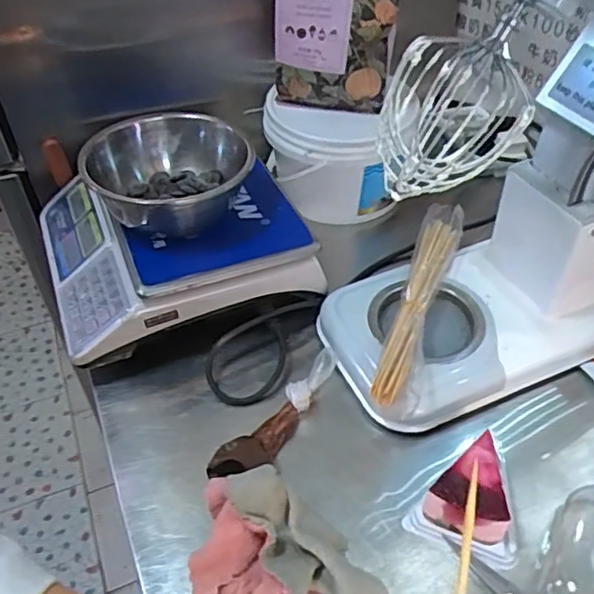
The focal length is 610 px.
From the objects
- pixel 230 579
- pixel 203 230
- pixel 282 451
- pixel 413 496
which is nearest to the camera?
pixel 230 579

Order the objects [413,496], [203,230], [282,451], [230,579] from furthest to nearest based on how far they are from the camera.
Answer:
[203,230], [282,451], [413,496], [230,579]

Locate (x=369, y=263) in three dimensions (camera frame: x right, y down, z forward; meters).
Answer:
(0.108, -0.050, 0.903)

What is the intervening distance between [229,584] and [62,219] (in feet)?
1.843

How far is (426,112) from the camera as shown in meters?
0.641

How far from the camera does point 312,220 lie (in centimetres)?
95.4

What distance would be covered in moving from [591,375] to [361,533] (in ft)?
1.123

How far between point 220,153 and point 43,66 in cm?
54.3

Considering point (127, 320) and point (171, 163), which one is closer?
point (127, 320)

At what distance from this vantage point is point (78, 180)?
875 mm

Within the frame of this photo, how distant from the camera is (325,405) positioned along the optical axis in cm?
73.0

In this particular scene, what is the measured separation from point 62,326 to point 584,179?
2.026 ft

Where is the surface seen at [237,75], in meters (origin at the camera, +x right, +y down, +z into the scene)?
(-0.098, -0.367, 1.009)

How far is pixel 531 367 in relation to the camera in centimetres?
70.9

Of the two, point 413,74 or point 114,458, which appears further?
point 114,458

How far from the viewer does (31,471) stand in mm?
1497

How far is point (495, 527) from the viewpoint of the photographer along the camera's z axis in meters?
0.570

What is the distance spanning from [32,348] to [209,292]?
1.213 m

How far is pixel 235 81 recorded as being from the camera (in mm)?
1010

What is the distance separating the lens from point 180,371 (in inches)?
29.78

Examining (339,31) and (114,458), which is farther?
(339,31)

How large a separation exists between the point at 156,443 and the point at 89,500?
35.08 inches

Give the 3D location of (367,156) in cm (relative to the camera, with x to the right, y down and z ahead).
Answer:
(9.9, -19.6, 85.0)
